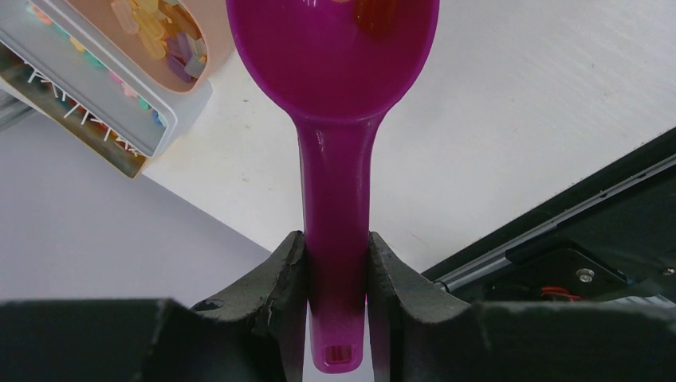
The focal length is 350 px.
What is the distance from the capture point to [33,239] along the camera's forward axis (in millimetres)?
526

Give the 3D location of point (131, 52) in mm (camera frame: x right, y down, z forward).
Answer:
(-188, -127, 303)

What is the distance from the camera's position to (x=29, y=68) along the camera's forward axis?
431 millimetres

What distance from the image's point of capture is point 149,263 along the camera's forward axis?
1.835 ft

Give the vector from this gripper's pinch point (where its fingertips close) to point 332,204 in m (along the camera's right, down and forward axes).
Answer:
(-0.002, -0.015, -0.036)

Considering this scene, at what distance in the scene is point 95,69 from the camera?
0.377 metres

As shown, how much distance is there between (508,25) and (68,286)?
0.635m

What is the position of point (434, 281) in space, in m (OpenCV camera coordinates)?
(0.118, 0.110, 0.444)

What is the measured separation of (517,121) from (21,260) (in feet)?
2.209

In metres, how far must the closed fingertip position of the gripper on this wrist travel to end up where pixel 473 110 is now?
0.162

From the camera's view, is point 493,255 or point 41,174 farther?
point 41,174

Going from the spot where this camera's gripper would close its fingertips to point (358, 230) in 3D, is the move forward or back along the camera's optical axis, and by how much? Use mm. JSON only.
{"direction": "back", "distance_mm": 32}

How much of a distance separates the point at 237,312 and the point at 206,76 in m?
0.276

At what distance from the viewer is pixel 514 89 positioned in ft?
0.750

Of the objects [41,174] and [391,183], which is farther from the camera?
[41,174]

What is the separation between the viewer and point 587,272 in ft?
1.032

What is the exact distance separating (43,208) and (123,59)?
41.0cm

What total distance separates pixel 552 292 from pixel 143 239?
1.934ft

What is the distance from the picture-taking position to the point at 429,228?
37.1 cm

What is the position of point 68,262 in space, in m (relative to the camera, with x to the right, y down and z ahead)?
(-0.420, 0.102, 0.524)

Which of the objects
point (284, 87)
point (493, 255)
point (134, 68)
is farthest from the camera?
point (493, 255)

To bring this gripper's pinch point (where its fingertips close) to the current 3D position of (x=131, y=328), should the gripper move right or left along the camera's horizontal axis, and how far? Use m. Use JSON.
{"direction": "left", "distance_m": 0.018}

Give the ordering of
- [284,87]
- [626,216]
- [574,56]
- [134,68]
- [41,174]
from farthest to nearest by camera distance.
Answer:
1. [41,174]
2. [134,68]
3. [626,216]
4. [574,56]
5. [284,87]

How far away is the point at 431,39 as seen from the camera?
0.321ft

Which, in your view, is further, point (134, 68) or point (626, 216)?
point (134, 68)

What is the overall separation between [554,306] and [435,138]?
263mm

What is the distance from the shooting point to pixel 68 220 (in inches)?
21.74
